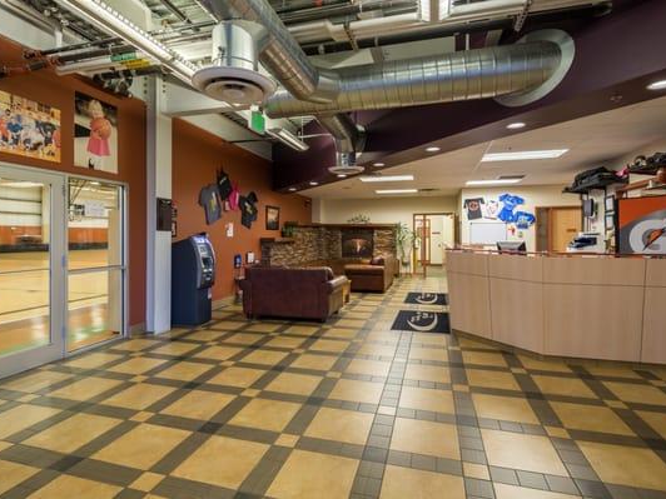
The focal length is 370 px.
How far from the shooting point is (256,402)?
3077mm

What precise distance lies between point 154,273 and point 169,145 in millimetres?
1857

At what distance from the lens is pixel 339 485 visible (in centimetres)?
204

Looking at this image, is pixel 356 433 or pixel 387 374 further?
pixel 387 374

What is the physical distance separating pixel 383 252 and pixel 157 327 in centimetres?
833

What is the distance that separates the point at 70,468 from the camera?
7.26ft

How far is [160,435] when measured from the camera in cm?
256

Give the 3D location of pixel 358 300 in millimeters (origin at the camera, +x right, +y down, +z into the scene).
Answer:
(544, 1080, 7885)

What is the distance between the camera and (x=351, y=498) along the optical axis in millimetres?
1945

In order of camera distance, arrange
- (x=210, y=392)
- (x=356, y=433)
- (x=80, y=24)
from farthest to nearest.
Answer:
(x=80, y=24)
(x=210, y=392)
(x=356, y=433)

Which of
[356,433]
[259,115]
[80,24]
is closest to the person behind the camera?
[356,433]

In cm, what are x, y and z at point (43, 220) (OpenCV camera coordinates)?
(-307, -31, 401)

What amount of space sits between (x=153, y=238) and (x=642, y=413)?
5.62 meters

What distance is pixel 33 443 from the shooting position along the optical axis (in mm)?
2484

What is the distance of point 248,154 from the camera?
7949 millimetres

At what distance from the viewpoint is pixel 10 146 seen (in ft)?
11.9

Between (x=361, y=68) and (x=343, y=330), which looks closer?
(x=361, y=68)

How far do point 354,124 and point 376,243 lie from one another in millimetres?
7129

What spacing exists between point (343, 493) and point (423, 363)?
223cm

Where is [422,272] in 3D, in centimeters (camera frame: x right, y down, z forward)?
(319, 80, 1332)

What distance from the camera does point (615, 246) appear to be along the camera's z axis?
5.64m

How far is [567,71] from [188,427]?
4133 millimetres

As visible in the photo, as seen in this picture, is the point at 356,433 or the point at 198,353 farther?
the point at 198,353
